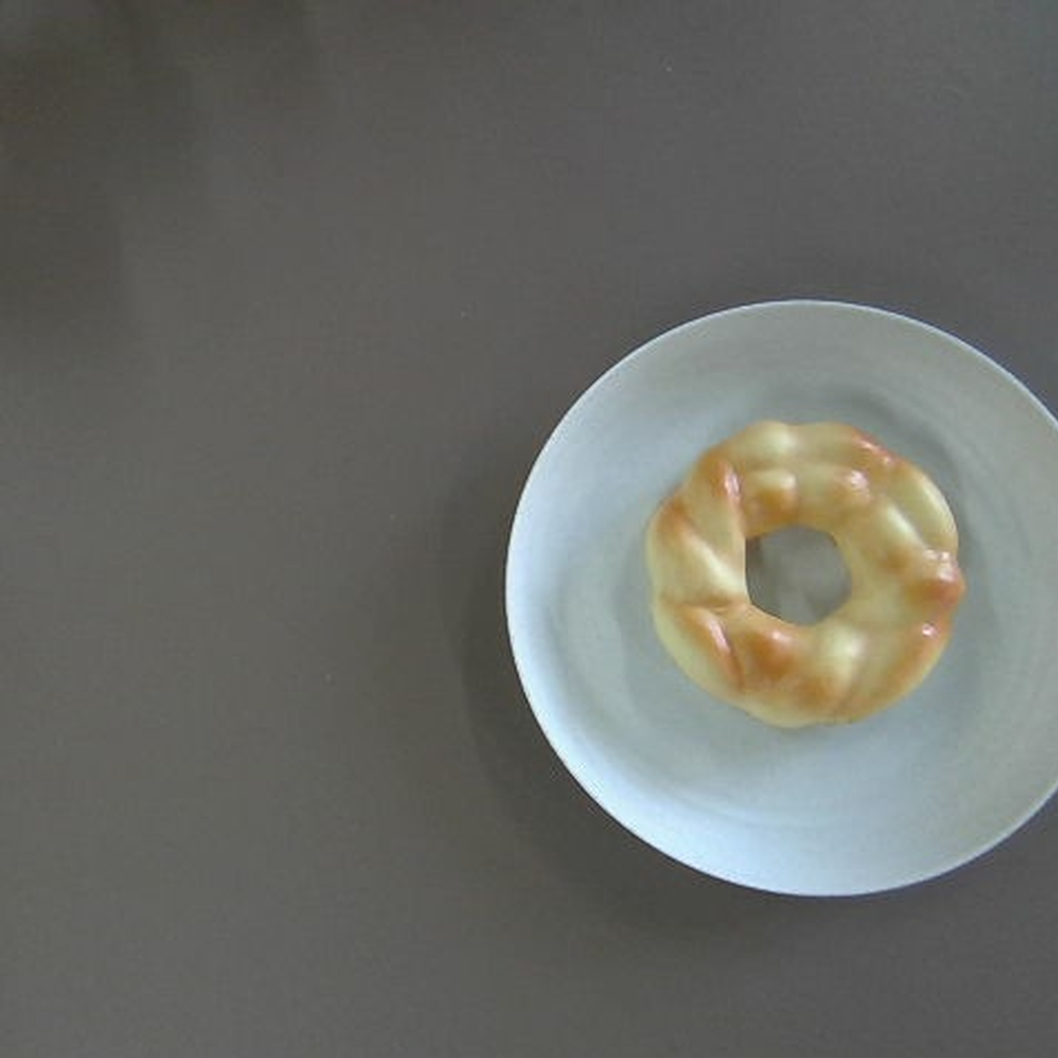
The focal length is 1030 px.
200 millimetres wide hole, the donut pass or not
Yes
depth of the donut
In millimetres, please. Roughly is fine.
About 352 millimetres
